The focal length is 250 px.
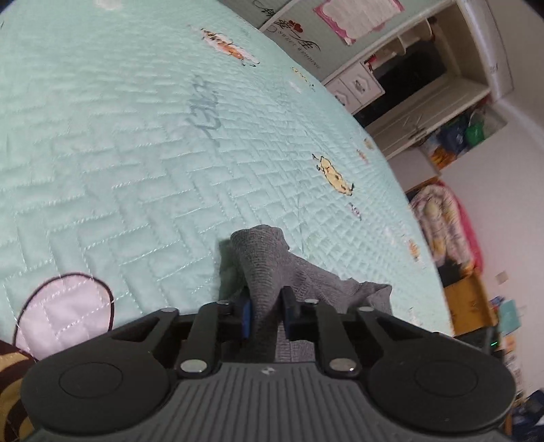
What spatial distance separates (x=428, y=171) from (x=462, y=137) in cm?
57.8

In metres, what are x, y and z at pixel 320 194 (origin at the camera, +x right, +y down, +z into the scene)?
(0.070, -0.048, 0.329)

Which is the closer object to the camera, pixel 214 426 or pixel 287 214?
pixel 214 426

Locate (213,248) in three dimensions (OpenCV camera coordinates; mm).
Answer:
(-34, 11, 157)

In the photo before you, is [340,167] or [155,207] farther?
[340,167]

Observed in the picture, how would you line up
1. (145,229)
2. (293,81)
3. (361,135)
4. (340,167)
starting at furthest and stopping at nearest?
(361,135) → (293,81) → (340,167) → (145,229)

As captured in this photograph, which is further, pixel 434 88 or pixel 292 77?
pixel 434 88

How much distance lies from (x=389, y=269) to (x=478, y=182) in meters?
2.254

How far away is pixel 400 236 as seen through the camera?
598 mm

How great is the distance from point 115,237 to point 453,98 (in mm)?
3038

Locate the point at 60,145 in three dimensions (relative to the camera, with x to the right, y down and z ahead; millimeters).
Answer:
(-120, -49, 103)

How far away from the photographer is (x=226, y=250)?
0.165 meters

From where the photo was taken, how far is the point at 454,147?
201.5cm

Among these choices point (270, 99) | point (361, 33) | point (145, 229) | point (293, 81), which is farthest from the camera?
point (361, 33)

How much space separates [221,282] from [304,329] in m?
0.068

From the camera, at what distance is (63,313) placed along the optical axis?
0.250 feet

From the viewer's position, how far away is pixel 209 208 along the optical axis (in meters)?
0.171

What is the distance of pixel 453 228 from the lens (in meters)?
1.294

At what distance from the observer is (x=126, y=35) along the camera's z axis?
19.1cm

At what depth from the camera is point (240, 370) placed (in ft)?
0.197

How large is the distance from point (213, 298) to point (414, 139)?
2.614m

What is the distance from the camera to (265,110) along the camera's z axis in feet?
1.126

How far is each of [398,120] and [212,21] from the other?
2762 millimetres
